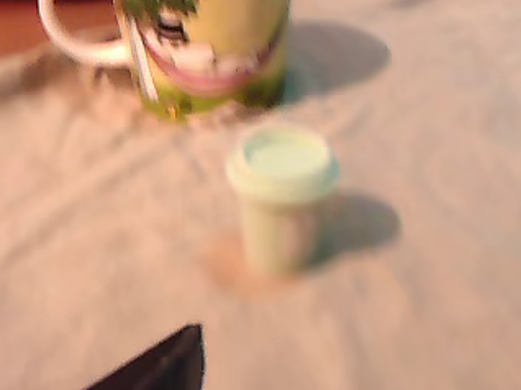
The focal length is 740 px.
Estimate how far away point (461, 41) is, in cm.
42.1
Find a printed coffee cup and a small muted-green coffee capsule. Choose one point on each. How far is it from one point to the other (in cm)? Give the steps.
Printed coffee cup: pixel (195, 4), depth ≈ 29.6 cm
Small muted-green coffee capsule: pixel (282, 199), depth ≈ 22.2 cm
Difference across the image ≈ 8.6 cm
Depth difference = 29.6 - 22.2 = 7.4 cm
Distance = sqrt(difference across the image^2 + depth difference^2) = sqrt(8.6^2 + 7.4^2) = 11.3 cm
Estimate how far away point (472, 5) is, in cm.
46.7
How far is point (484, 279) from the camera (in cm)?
25.1
